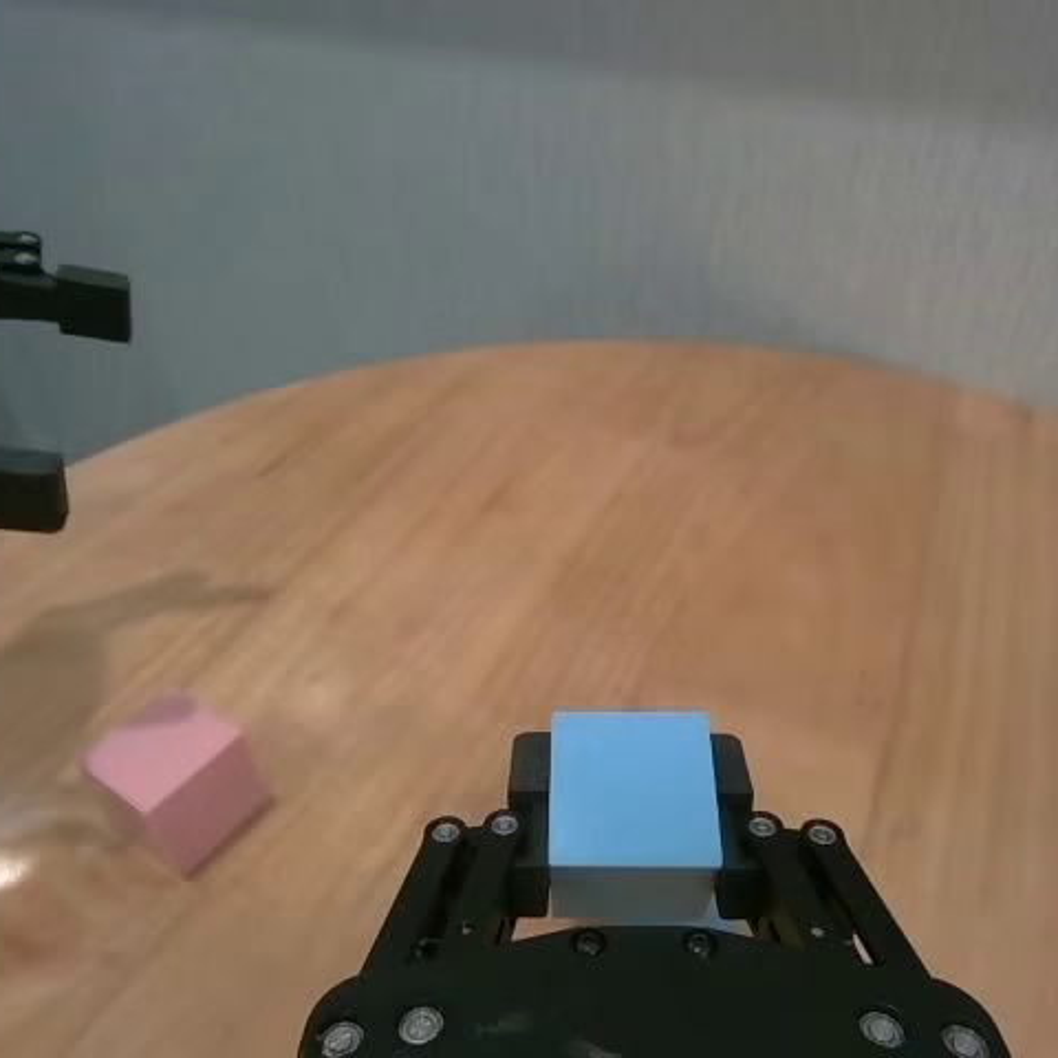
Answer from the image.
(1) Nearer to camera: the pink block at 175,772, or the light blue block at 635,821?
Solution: The light blue block
